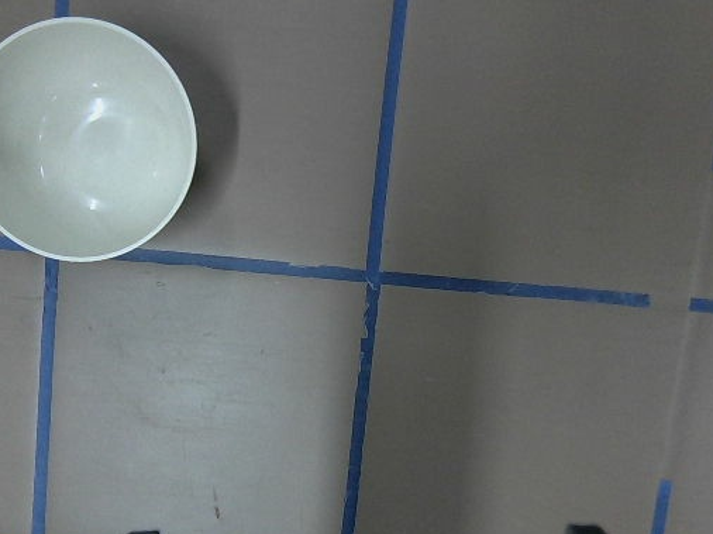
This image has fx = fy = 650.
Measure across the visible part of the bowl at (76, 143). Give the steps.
True span ≈ 15.9 cm
Edges: (77, 17), (77, 261)
Span in the image = 261 - 17 = 244 px
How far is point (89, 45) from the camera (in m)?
0.442
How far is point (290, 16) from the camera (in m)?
0.469
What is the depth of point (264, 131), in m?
0.480
